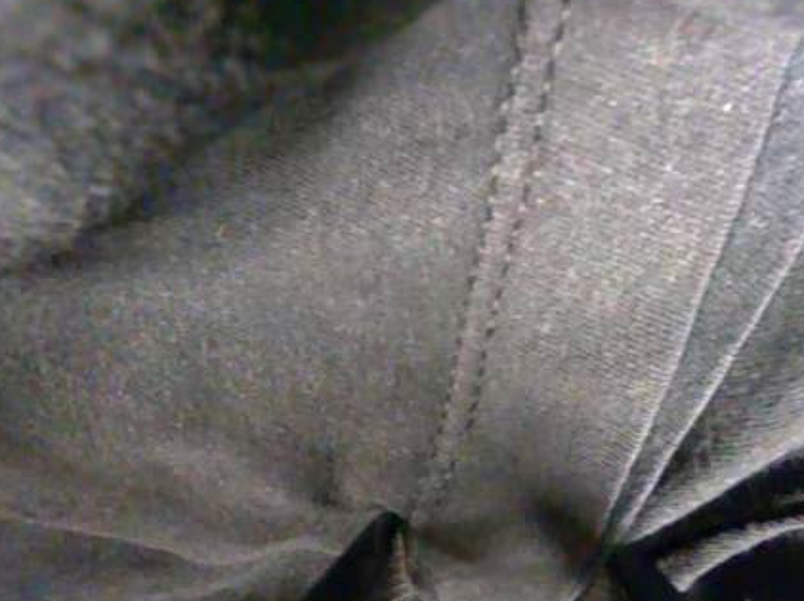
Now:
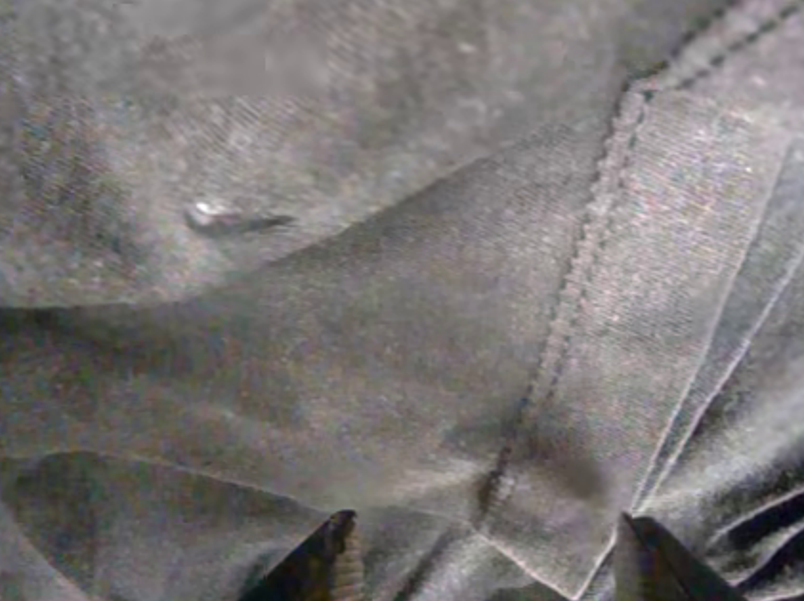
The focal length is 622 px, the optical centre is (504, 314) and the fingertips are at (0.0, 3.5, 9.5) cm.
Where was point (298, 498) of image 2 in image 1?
[178, 551]
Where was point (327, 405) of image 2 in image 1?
[186, 447]
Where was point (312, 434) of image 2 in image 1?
[177, 480]
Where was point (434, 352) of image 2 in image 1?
[311, 376]
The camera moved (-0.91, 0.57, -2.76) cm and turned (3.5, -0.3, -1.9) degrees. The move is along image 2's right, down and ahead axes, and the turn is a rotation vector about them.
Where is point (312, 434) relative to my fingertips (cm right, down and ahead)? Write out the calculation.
Match in image 1: (177, 480)
Lens distortion: small
Without the rotation = (177, 480) rotated by (-3.5, 0.3, 1.9) degrees = (169, 510)
Disparity in x = 169 − 312 = -143 px
Pixels from centre = 169 − 504 = -335 px
Depth = (focal length × move right − pixels from centre × move ahead) / disparity = (622 × (-0.91) − (-335) × (-2.76)) / (-143) = (-566.02 − 924.6) / (-143) = -1490.62 / (-143) = 10.4 cm
Right of the camera = (x − centre x) × depth / focal length = (312 − 504) × 10.4 / 622 = -3.2 cm
Down from the camera = (y − centre y) × depth / focal length = (434 − 314) × 10.4 / 622 = 2.0 cm
Offset = (right, down, depth) − fingertips = (-3.2, 2.0, 10.4) − (0.0, 3.5, 9.5) = (-3.2, -1.5, 0.9) cm
Between the fingers? maybe
